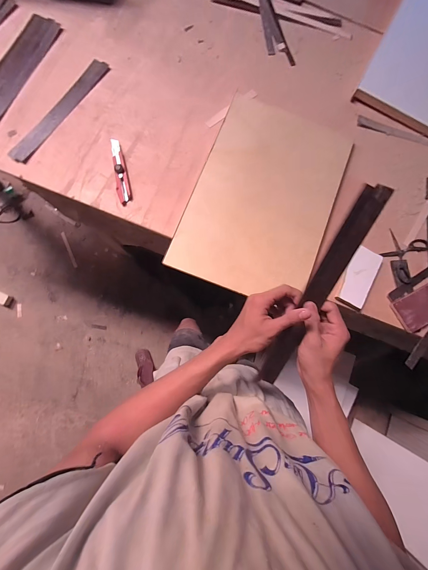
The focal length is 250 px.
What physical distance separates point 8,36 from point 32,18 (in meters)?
0.083

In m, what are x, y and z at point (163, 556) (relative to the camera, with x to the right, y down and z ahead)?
(-0.030, 0.163, 0.149)

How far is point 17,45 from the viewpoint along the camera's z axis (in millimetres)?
638

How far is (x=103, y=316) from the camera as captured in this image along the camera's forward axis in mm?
1356

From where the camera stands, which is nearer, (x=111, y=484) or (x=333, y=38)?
(x=111, y=484)

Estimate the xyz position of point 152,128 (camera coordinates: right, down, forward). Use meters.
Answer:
(-0.157, -0.402, 0.636)

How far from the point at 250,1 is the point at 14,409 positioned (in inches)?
75.09

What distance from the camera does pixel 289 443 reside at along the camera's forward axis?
33.6 cm

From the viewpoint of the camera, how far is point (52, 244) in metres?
1.393

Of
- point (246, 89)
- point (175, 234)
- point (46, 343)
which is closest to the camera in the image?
point (175, 234)

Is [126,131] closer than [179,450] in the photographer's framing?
No

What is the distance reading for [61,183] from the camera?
1.971ft

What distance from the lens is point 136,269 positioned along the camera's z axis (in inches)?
54.49

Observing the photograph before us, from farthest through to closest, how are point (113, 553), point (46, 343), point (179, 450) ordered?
point (46, 343)
point (179, 450)
point (113, 553)

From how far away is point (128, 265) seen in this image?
4.536ft

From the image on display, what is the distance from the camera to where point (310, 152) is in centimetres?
65.0

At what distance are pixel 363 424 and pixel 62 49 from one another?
6.180 ft

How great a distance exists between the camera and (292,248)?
0.596 meters

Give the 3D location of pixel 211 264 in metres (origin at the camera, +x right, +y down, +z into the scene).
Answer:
(-0.006, -0.049, 0.593)

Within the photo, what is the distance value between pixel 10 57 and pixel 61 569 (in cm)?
98.9

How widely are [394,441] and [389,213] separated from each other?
3.810 feet

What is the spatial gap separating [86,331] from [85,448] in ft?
3.790

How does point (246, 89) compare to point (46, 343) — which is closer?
point (246, 89)
